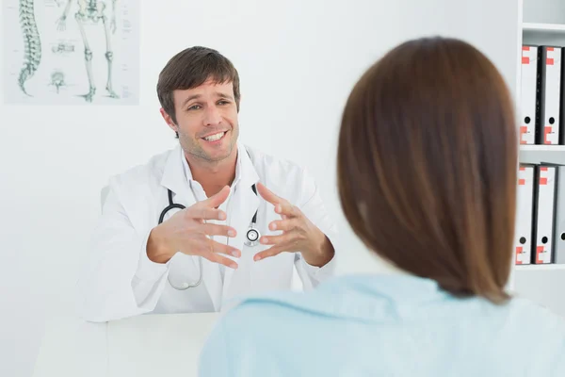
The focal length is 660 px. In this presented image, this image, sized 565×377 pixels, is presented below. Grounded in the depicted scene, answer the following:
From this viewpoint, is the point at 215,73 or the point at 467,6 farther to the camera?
the point at 467,6

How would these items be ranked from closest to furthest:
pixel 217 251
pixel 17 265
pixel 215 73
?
1. pixel 217 251
2. pixel 215 73
3. pixel 17 265

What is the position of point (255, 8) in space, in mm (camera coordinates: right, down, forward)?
(-107, -717, 2641)

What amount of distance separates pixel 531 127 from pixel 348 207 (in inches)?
70.0

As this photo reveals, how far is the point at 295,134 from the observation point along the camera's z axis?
108 inches

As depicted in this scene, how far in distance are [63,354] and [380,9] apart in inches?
77.9

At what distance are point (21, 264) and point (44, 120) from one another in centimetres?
56

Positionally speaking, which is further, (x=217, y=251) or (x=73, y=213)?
(x=73, y=213)

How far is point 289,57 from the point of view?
2697 millimetres

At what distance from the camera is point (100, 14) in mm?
2508

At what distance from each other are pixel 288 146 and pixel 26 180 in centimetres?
103

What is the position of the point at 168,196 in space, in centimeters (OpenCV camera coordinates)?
(-33, 2, 193)

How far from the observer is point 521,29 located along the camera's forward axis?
2215 millimetres

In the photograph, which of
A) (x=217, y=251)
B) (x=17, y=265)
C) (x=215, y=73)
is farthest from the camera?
(x=17, y=265)

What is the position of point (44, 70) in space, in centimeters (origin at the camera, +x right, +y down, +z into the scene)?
(-90, -45, 249)

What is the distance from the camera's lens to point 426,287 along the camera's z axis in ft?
2.07

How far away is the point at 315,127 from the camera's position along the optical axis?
2.75 m

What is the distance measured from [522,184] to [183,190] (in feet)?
3.79

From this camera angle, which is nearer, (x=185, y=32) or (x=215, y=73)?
(x=215, y=73)

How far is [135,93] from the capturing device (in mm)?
2559

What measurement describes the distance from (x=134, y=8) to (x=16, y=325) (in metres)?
1.31

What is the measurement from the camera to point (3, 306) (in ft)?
8.36

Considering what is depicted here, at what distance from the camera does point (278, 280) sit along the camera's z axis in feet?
6.25
